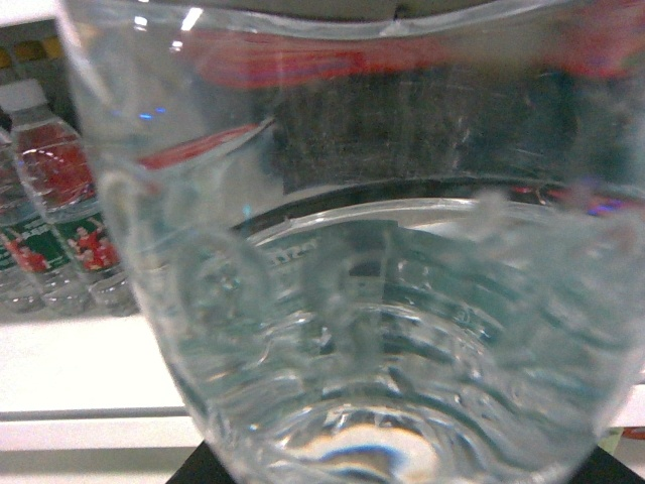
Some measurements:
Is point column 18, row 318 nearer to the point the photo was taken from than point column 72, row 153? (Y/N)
N
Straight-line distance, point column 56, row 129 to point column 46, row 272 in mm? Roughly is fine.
It comes to 145mm.
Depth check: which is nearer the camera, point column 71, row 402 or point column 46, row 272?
The closer one is point column 71, row 402.
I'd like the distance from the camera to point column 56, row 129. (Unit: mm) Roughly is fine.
314mm or so.
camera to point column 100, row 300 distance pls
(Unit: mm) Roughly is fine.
Somewhere near 389mm.
